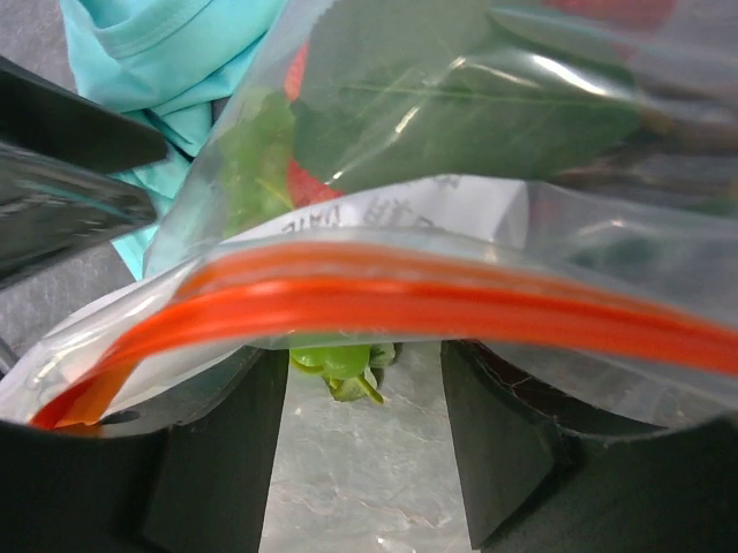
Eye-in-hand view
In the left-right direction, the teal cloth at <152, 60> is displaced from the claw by 4 in to the left.
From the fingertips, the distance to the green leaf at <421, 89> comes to 4 in.
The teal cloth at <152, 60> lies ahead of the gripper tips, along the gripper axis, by 6 in.
